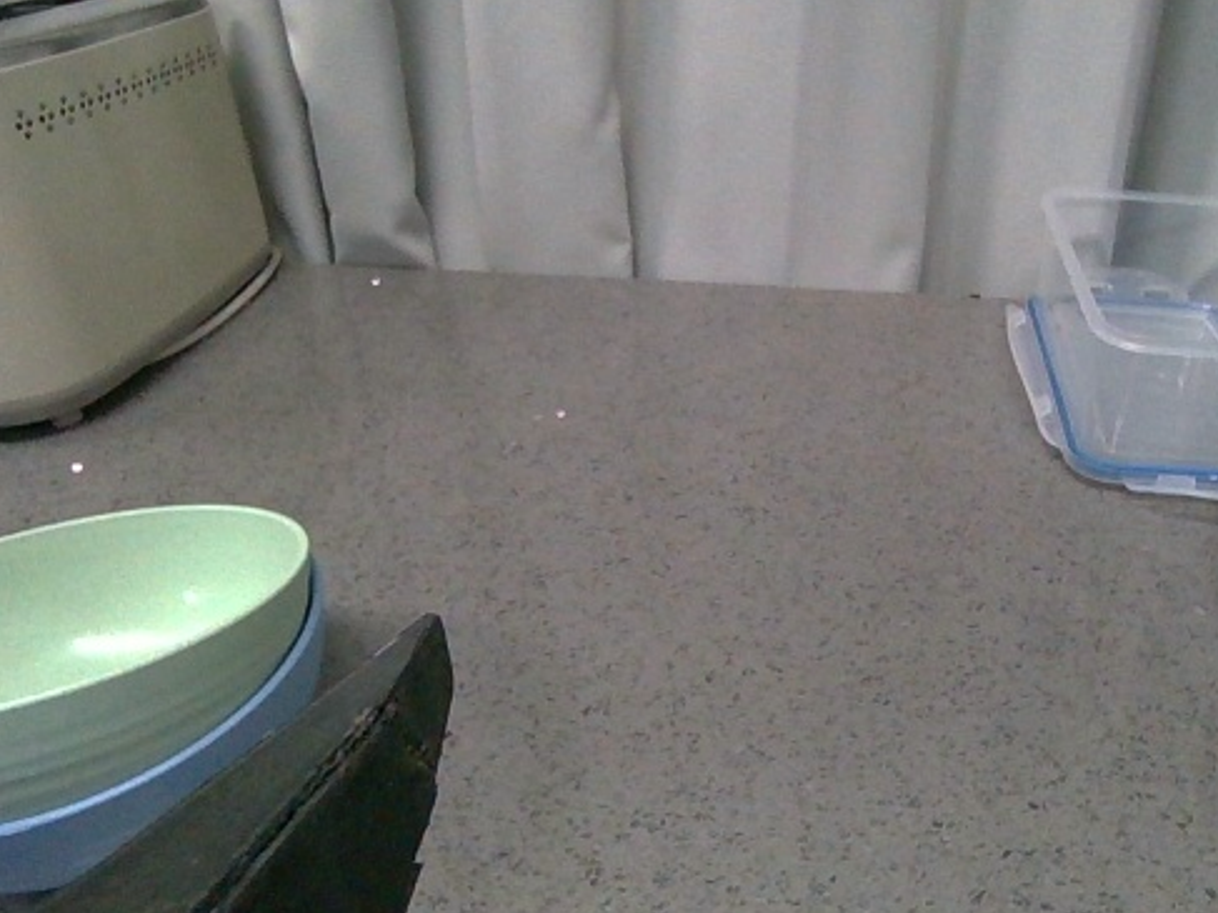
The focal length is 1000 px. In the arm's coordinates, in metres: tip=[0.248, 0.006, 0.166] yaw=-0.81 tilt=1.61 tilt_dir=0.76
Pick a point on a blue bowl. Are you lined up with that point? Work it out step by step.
Blue bowl: pixel (131, 794)
Going straight down, the gripper lands: below the picture
Offset right in the picture ≈ -0.171 m
Offset up in the picture ≈ 0.100 m
Picture right, in the arm's axes = (cos(yaw), sin(yaw)) = (cos(-0.81), sin(-0.81)) = (0.689, -0.724)
Picture up, in the arm's axes = (-sin(yaw), cos(yaw)) = (0.724, 0.689)
Move = offset right × picture right + offset up × picture up = -0.171 × (0.689, -0.724) + 0.100 × (0.724, 0.689) = (-0.045, 0.193) m
New position = tip + move = (0.248, 0.006) + (-0.045, 0.193) = (0.203, 0.199) m
Distance to move = √((-0.045)² + 0.193²) = 0.198 m
Lined up (within 0.02 m)? 0.198 ≥ 0.02, so no
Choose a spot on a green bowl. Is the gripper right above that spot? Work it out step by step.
Green bowl: pixel (106, 616)
Going straight down, the gripper lands: below the picture
Offset right in the picture ≈ -0.236 m
Offset up in the picture ≈ 0.192 m
Picture right, in the arm's axes = (cos(yaw), sin(yaw)) = (cos(-0.81), sin(-0.81)) = (0.689, -0.724)
Picture up, in the arm's axes = (-sin(yaw), cos(yaw)) = (0.724, 0.689)
Move = offset right × picture right + offset up × picture up = -0.236 × (0.689, -0.724) + 0.192 × (0.724, 0.689) = (-0.024, 0.303) m
New position = tip + move = (0.248, 0.006) + (-0.024, 0.303) = (0.224, 0.309) m
Distance to move = √((-0.024)² + 0.303²) = 0.304 m
Lined up (within 0.02 m)? 0.304 ≥ 0.02, so no
